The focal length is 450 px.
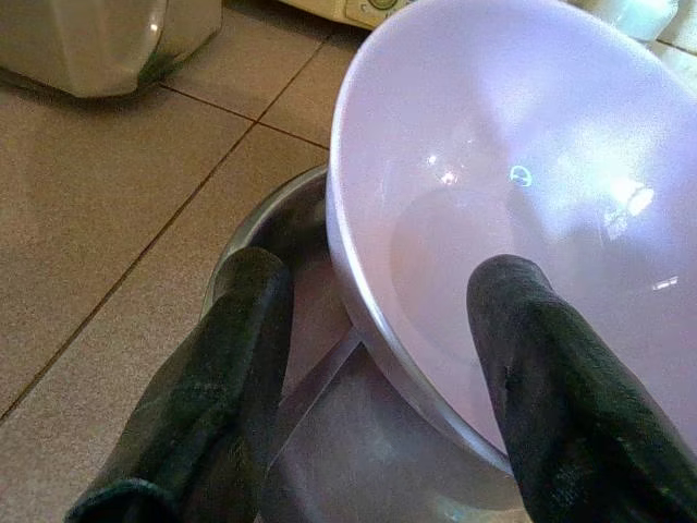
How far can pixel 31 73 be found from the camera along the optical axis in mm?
178

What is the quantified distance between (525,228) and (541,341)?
112 mm

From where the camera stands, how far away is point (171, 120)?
0.676 feet

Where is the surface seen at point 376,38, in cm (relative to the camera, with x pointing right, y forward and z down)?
(0.6, 11.6, -5.9)

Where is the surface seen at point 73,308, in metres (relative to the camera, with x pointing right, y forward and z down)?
(-0.090, 0.140, 0.015)

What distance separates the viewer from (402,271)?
0.497 feet

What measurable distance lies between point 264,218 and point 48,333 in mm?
74

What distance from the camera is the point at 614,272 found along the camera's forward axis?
16.7cm

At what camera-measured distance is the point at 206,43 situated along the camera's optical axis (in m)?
0.229

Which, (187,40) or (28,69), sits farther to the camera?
(187,40)

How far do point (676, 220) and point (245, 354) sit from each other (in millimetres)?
156

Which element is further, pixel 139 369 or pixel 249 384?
pixel 139 369

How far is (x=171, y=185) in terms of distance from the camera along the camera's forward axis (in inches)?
7.17

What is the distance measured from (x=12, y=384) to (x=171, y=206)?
8.1 centimetres

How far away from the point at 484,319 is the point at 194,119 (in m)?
0.177

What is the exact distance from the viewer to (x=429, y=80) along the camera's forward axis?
14.6 centimetres

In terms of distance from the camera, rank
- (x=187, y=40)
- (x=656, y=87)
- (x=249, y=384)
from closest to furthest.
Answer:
1. (x=249, y=384)
2. (x=656, y=87)
3. (x=187, y=40)

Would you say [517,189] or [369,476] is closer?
[369,476]

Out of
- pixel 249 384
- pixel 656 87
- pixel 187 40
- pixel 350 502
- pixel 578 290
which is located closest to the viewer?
pixel 249 384

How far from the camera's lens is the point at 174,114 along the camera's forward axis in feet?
0.685

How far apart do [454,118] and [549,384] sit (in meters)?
0.117

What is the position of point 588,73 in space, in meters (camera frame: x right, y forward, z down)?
(0.082, 0.151, -0.065)

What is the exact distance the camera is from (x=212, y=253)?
16.6 centimetres
